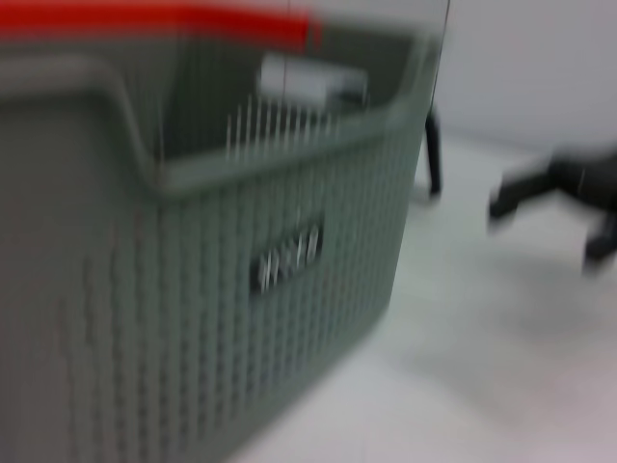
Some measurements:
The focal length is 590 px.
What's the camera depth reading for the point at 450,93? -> 96.9 cm
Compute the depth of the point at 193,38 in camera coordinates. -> 50.6 cm
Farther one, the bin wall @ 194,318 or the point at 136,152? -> the bin wall @ 194,318
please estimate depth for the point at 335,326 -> 36.5 cm
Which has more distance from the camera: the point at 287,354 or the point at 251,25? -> the point at 251,25
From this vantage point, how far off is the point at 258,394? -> 31.3 cm
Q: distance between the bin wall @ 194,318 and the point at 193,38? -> 32.9 cm
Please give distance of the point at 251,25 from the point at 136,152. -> 32.3 cm
